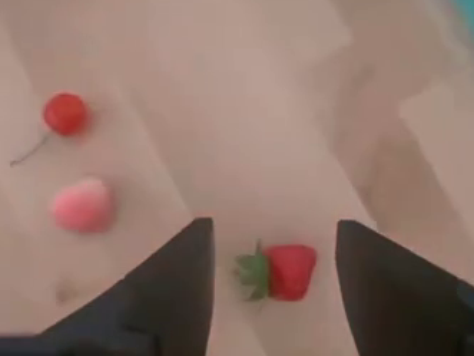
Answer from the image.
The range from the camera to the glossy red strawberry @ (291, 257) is 257 mm.
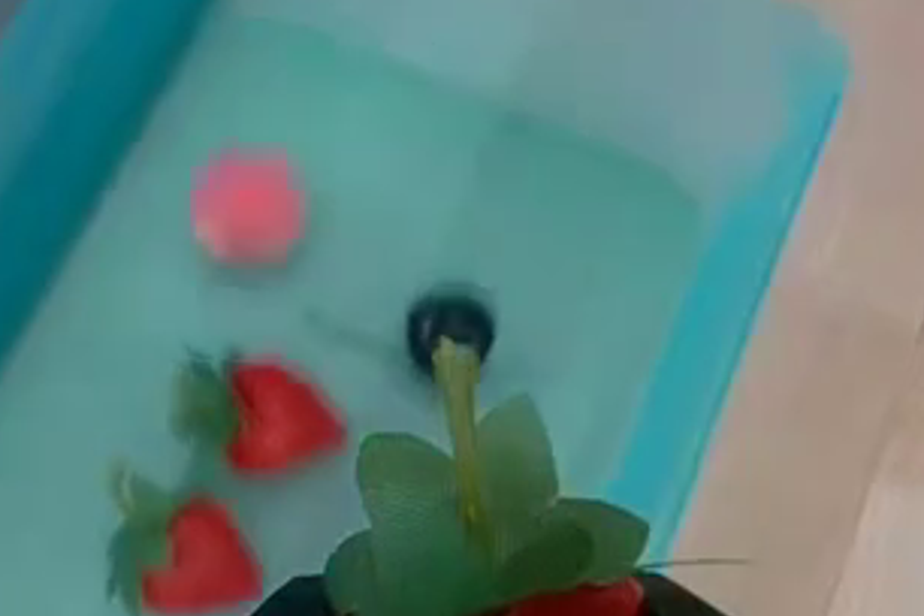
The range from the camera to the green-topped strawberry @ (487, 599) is 87 mm.
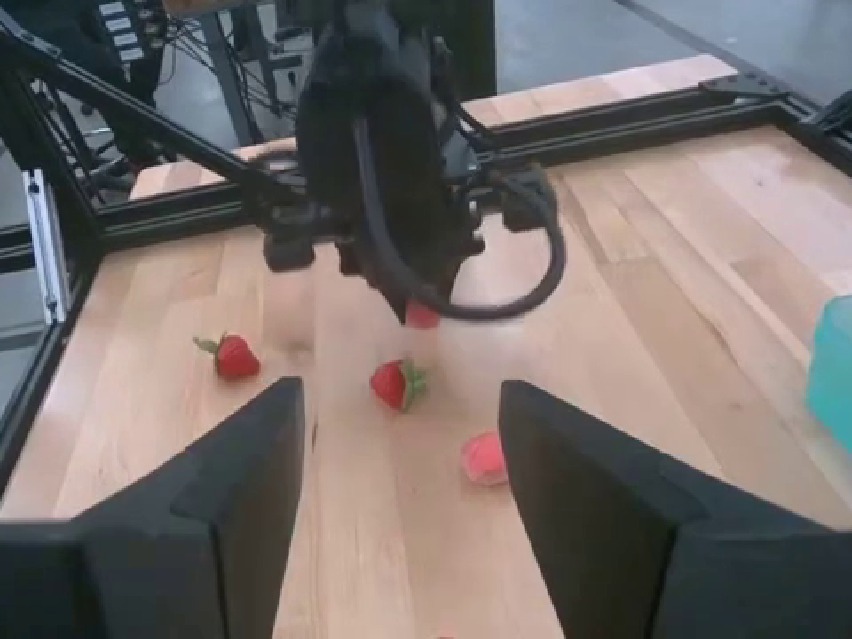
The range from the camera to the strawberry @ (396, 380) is 392 mm.
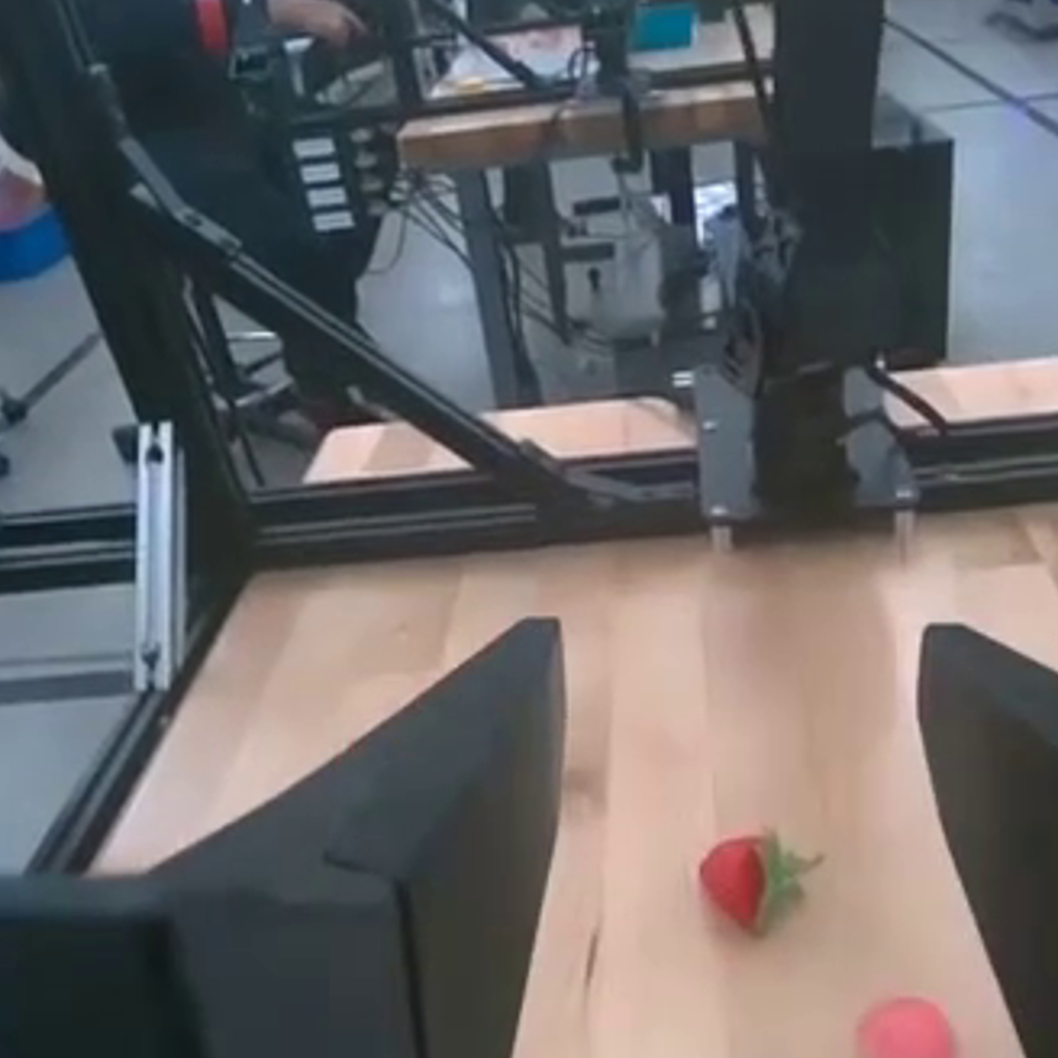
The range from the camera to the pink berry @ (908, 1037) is 334 mm.
